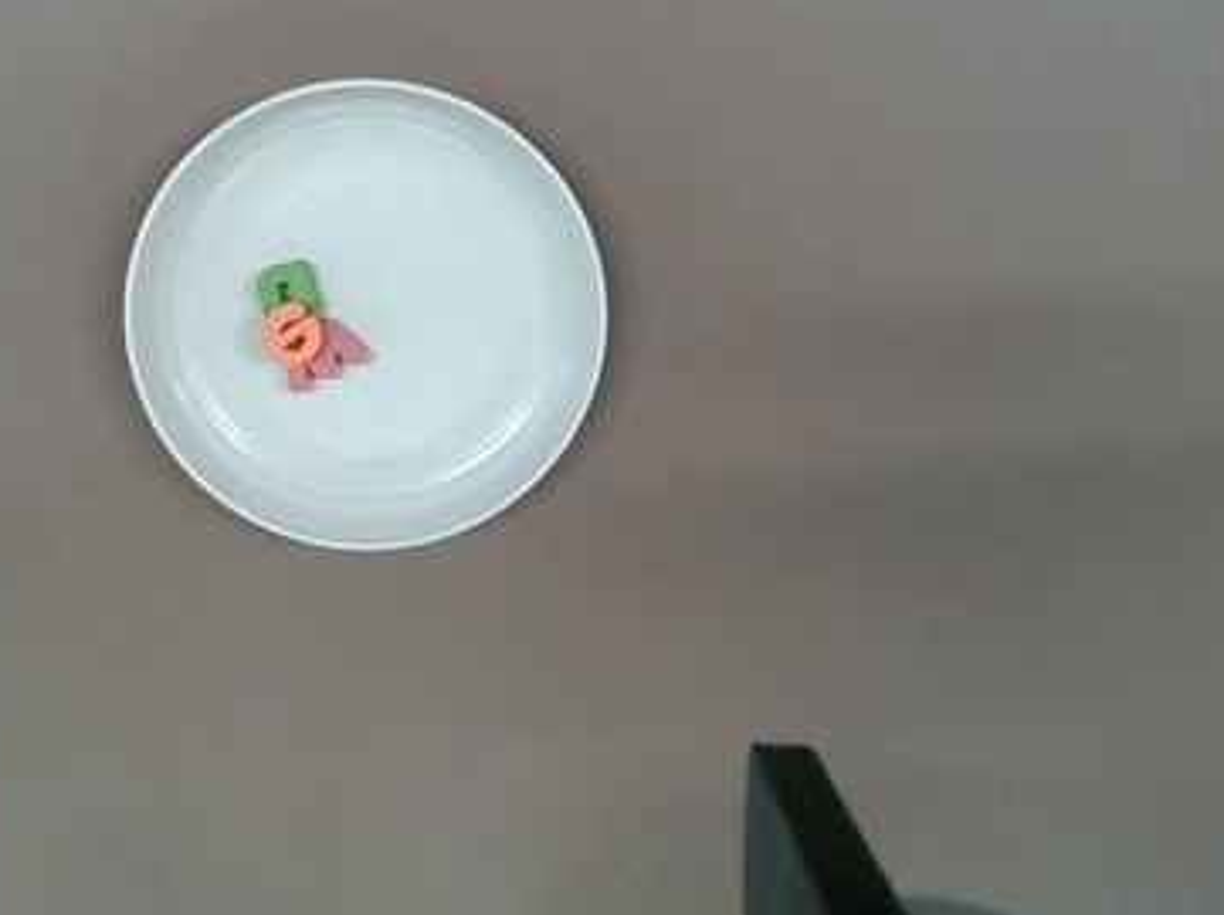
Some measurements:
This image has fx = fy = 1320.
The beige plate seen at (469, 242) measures 200 millimetres across.
